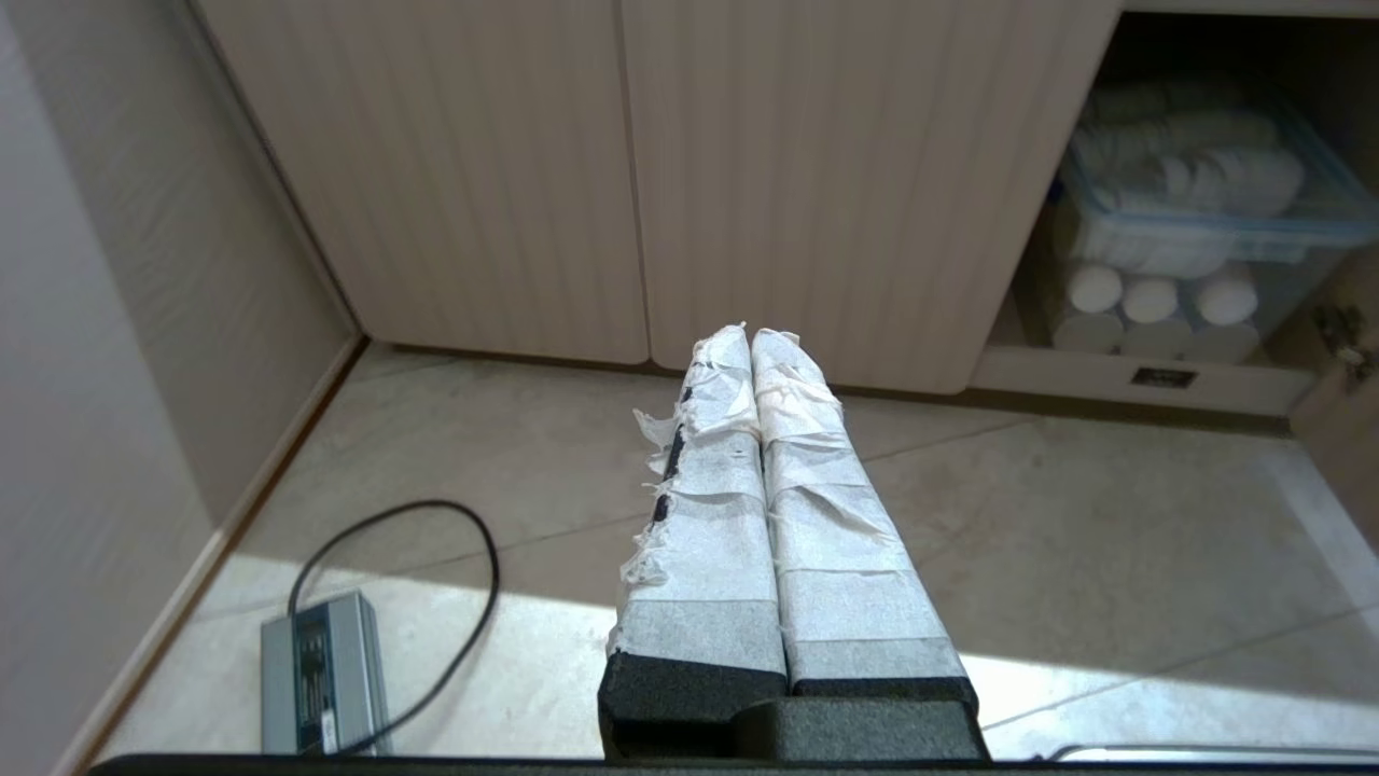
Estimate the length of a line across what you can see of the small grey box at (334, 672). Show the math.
Real size ≈ 11.5 cm
Opposite edges: (262, 674), (380, 671)
Size in pixels = √((380 - 262)² + (674 - 671)²) = 118 px
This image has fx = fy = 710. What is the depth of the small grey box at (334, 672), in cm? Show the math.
Depth = focal length · real size / size in pixels = 710 · 11.5 / 118 = 69.2 cm
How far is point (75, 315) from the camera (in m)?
0.652
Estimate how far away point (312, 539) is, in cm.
86.5
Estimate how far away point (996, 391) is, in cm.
98.4
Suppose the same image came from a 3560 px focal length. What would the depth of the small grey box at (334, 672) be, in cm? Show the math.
Depth = focal length · real size / size in pixels = 3560 · 11.5 / 118 = 346.9 cm
